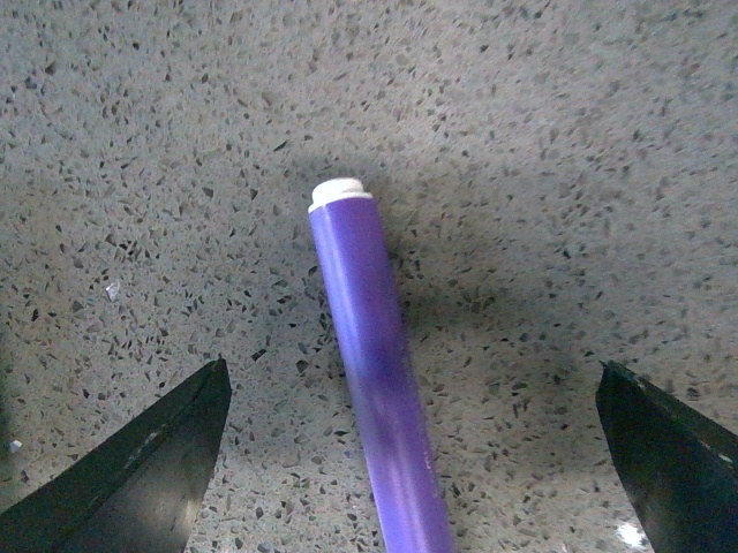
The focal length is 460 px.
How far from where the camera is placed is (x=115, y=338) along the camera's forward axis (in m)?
0.117

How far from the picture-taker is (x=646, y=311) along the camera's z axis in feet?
0.369

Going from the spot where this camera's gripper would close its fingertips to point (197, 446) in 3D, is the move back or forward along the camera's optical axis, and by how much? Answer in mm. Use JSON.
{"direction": "back", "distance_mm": 17}

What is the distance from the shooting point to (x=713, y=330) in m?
0.112

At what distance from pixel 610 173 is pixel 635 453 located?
6.6 centimetres

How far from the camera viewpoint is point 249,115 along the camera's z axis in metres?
0.118

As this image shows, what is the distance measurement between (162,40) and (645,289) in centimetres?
14.0

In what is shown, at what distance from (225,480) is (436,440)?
0.054 metres

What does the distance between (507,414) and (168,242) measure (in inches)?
3.76

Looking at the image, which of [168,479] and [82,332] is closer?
[168,479]

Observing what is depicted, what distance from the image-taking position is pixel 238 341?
0.116m

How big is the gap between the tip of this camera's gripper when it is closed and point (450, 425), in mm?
21

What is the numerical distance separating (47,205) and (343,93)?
3.25 inches

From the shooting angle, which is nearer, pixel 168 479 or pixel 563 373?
pixel 168 479

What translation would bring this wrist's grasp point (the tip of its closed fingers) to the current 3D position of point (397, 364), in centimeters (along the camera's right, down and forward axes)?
(-0.3, -0.3, 0.2)

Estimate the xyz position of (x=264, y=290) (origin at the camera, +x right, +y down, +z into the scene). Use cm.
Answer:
(-2.6, 0.2, 11.6)

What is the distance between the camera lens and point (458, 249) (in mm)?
115

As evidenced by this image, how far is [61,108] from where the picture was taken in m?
0.121

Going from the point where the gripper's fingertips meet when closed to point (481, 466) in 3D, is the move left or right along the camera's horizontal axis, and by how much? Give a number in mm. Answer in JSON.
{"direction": "right", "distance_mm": 19}

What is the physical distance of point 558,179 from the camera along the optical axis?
0.376 ft

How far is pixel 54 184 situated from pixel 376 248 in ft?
0.286

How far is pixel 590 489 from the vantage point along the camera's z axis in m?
0.111

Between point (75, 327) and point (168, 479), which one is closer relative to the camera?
point (168, 479)

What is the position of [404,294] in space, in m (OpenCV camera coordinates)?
(0.009, 0.003, 0.115)

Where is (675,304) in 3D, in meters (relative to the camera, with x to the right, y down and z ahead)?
(0.075, 0.005, 0.112)
